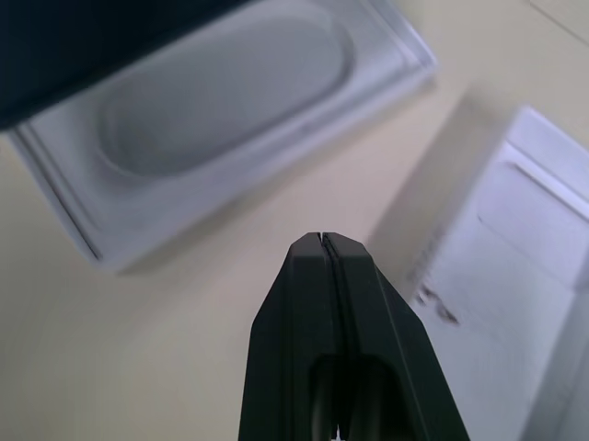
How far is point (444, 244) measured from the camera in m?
0.169

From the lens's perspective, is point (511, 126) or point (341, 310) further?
point (511, 126)

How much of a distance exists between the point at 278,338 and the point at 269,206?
10.2cm

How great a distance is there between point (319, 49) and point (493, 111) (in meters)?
0.099

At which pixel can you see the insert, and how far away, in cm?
[222, 110], 16.7 cm

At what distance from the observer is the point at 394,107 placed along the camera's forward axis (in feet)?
0.603

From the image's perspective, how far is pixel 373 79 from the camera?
0.186m

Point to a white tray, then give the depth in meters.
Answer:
[515,277], 0.170 meters

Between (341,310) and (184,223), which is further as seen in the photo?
(184,223)

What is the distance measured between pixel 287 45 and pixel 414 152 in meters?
0.084

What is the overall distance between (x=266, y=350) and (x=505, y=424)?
144 mm

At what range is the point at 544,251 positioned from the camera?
0.576ft

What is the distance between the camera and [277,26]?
0.184 metres

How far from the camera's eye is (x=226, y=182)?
15.9cm

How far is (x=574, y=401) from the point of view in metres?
0.143

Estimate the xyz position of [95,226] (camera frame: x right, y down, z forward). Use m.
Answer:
(-0.078, 0.003, 0.144)

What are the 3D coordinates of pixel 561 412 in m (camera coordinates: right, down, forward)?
(0.109, 0.077, 0.144)

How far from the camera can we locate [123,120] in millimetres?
158
